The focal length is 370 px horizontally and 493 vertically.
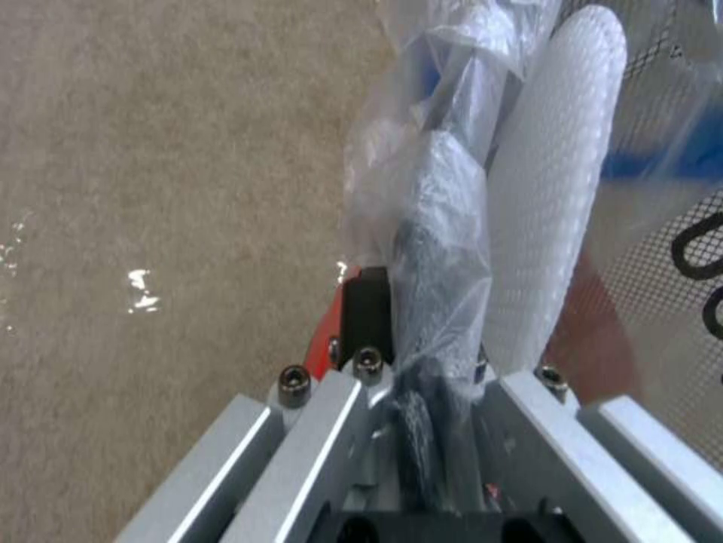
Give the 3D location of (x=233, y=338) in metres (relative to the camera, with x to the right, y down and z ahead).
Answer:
(-0.146, 0.058, 0.420)

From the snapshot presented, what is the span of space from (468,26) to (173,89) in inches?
20.81

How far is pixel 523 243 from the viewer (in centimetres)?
13.1

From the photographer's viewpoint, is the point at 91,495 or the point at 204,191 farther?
the point at 204,191

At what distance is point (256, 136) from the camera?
52.8 centimetres

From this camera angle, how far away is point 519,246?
133 mm

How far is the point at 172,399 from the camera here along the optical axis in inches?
15.11

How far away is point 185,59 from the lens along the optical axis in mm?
550

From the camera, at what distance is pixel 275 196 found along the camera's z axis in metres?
0.499

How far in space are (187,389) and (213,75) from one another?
0.356 metres

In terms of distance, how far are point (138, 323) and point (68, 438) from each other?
10.0 cm

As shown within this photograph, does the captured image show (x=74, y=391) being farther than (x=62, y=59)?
No

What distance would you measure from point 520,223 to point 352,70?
1.765ft

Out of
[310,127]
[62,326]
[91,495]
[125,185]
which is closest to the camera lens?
[91,495]

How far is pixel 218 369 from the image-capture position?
40.4 cm

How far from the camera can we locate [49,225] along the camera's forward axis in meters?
0.422

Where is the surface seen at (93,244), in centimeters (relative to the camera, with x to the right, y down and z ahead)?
(-31.2, -2.3, 42.5)

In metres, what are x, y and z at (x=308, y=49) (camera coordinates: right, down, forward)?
(-0.087, -0.274, 0.607)

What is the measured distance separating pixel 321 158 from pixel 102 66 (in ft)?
1.063

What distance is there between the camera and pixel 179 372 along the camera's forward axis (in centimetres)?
39.5

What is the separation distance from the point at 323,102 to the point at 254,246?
21.8 centimetres

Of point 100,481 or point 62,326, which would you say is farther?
point 62,326

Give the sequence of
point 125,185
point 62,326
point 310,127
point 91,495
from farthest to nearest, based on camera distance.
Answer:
point 310,127 → point 125,185 → point 62,326 → point 91,495
